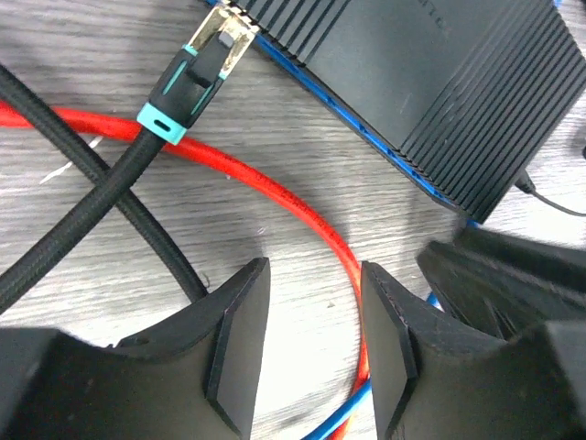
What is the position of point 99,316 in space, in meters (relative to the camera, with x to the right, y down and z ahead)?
(-0.064, 0.032, 0.136)

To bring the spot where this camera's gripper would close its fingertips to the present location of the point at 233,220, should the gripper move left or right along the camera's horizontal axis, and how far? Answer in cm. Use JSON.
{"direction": "left", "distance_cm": 2.8}

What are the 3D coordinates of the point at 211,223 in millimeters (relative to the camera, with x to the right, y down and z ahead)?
(-27, 1, 138)

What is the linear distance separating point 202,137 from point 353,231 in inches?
2.87

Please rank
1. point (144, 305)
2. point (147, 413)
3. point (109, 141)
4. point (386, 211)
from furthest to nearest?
point (386, 211) > point (144, 305) > point (109, 141) > point (147, 413)

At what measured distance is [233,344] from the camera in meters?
0.087

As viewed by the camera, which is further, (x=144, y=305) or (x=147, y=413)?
(x=144, y=305)

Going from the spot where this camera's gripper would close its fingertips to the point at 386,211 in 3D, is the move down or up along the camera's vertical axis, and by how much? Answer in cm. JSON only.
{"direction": "up", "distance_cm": 2.2}

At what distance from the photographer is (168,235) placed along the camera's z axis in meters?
0.123

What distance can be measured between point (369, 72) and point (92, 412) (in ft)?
0.321

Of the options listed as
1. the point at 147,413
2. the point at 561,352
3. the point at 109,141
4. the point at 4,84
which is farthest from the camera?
the point at 109,141

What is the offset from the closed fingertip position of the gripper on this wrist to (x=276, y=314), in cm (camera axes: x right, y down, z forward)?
(-1.4, 2.1, 1.7)

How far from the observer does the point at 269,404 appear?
18.8 cm

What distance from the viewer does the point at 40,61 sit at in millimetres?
102

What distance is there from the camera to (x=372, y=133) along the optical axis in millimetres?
118

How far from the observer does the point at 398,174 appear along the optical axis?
0.161 metres

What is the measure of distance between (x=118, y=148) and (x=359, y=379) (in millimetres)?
161

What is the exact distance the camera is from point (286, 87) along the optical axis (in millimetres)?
128

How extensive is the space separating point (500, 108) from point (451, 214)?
0.066 metres

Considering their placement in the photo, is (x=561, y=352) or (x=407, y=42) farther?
(x=407, y=42)

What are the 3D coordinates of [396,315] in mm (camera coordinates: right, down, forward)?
(24, 22, 89)

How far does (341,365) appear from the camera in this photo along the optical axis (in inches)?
7.75

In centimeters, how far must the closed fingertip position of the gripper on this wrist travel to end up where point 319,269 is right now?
1.7

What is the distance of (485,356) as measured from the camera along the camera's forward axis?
4.2cm

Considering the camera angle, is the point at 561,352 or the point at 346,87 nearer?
the point at 561,352

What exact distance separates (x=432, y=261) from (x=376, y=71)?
3.44 inches

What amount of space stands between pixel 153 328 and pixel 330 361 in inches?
4.96
